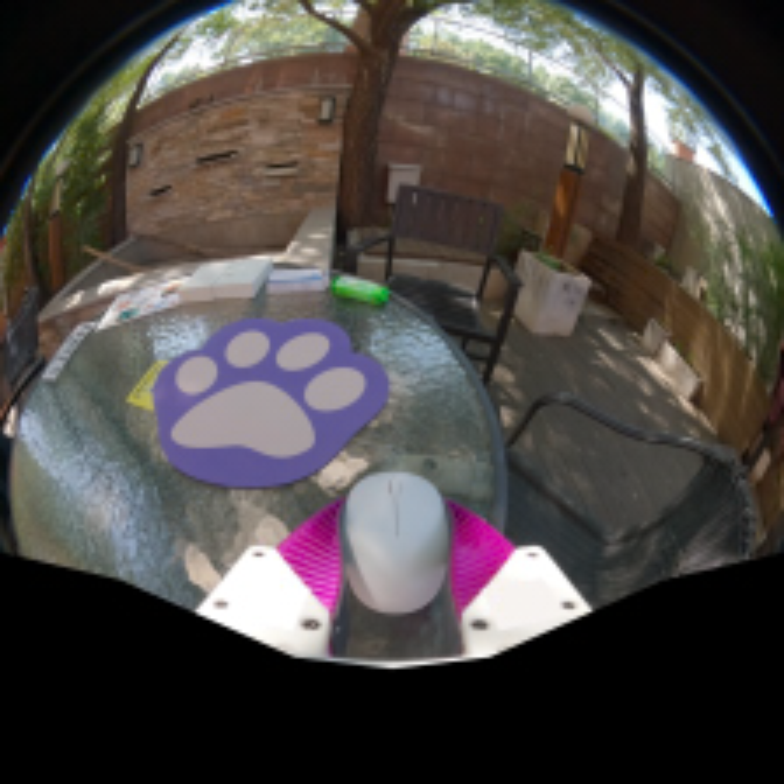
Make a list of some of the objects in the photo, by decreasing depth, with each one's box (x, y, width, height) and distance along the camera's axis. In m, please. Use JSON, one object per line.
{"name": "white planter box", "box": [514, 252, 78, 84], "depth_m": 1.865}
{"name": "black patio chair", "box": [350, 186, 172, 196], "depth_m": 1.188}
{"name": "white book", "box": [266, 270, 63, 24], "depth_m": 0.465}
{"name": "green bottle", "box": [332, 276, 56, 28], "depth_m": 0.463}
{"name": "white book", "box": [214, 259, 59, 39], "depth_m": 0.448}
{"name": "purple paw-shaped mat", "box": [154, 318, 234, 168], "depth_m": 0.286}
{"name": "yellow paper", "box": [126, 360, 42, 53], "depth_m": 0.270}

